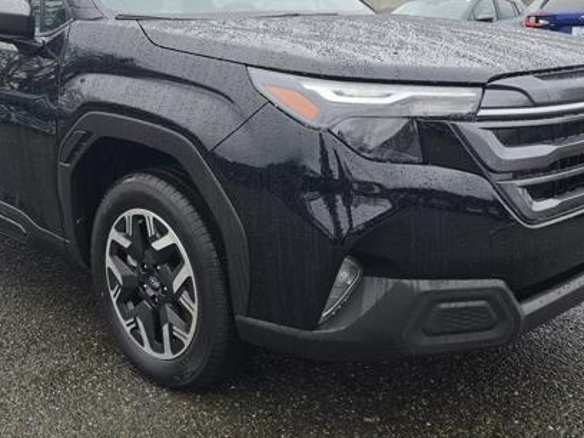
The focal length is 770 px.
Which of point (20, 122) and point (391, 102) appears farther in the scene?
point (20, 122)

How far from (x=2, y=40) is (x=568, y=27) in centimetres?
708

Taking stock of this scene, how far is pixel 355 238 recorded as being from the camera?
2.07m

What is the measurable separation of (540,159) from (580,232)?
0.31 m

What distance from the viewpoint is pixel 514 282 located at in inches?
86.4

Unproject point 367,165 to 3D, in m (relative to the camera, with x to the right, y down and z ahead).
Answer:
(0.20, -0.14, 2.05)

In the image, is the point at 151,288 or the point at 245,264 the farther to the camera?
the point at 151,288

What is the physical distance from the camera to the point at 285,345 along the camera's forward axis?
2.26m

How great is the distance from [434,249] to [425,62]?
1.70ft

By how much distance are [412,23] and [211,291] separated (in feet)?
4.32

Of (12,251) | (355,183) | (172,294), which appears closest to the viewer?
(355,183)

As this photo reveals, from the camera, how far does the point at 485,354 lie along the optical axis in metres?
3.04

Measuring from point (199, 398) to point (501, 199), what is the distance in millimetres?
1237

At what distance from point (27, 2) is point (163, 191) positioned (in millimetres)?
1024

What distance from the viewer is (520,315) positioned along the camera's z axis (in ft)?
7.22

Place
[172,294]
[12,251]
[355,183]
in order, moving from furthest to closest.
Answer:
[12,251] > [172,294] > [355,183]

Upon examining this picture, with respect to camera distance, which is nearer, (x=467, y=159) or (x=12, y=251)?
(x=467, y=159)

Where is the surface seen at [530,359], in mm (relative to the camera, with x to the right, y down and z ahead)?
(886, 525, 2991)

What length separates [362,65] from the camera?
6.92 ft

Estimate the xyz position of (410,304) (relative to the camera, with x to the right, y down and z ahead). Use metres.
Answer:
(0.31, 0.23, 2.10)

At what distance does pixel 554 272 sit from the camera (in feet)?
7.53

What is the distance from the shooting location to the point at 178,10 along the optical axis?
2916 millimetres

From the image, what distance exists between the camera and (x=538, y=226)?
217cm
